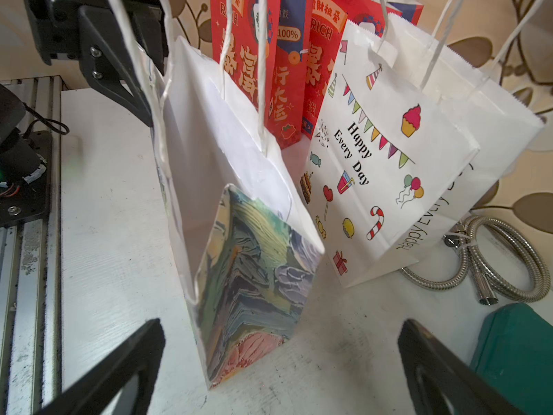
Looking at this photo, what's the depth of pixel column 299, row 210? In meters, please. 0.124 m.
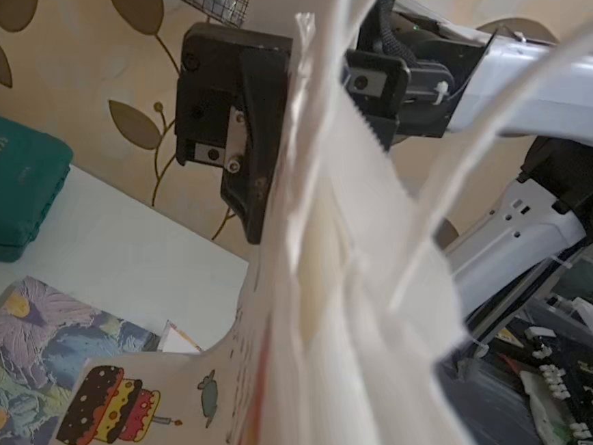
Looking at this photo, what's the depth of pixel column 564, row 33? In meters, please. 0.701 m.
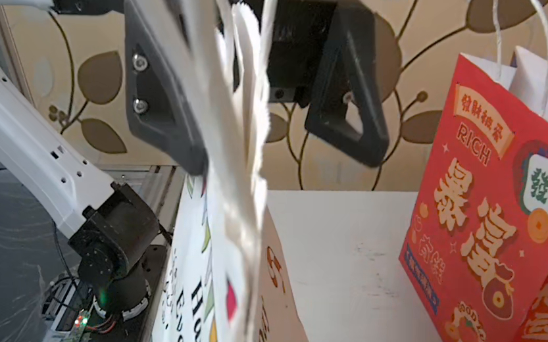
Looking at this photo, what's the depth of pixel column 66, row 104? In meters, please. 0.774 m.
